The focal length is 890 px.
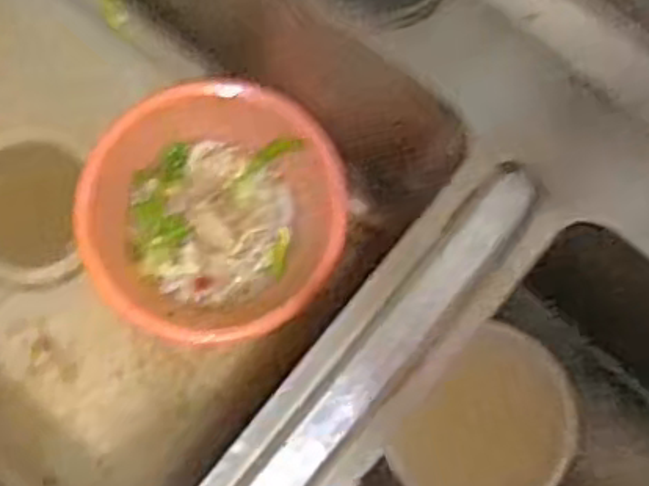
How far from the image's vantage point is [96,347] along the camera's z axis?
22.19 inches

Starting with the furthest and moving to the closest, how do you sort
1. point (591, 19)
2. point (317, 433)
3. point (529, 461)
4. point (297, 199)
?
point (297, 199), point (529, 461), point (591, 19), point (317, 433)

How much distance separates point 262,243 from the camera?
1.897 ft

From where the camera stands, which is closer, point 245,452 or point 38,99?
point 245,452

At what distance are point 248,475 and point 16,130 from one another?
32.8 cm

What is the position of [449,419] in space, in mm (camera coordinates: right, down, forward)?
(69, 99, 521)

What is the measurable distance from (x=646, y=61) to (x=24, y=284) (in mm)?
387

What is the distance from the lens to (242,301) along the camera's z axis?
57.1 centimetres

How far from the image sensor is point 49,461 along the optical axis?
1.801 ft

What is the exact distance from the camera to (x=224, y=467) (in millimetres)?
379

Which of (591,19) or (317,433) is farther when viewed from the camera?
(591,19)

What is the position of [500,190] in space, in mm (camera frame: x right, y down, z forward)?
(77, -24, 408)

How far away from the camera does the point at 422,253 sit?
1.315ft

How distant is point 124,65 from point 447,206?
0.288 m

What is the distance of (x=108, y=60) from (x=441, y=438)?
0.324 metres

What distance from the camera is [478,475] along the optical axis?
1.711 feet

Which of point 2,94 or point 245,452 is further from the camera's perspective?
point 2,94

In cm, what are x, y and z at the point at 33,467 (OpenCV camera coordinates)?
(-18.2, 14.1, 54.6)

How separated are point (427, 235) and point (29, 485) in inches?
12.18

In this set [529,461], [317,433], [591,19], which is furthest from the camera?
[529,461]

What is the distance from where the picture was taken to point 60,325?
0.565m

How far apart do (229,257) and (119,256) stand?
0.236 feet

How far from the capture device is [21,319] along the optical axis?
56.3cm
